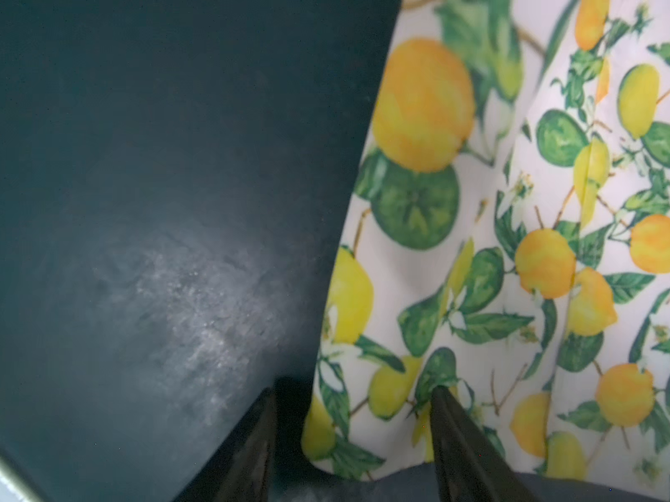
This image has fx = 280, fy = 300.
Range to pixel (338, 133)?
about 100 mm

what is distance of pixel (604, 333) to the camera
about 111 mm

From the camera, how far is pixel (542, 236)?
about 106 mm

Can you tell how far pixel (354, 322) is from the camera?
about 74 mm

How far is pixel (620, 347) from where the picture was taken?
about 112 mm

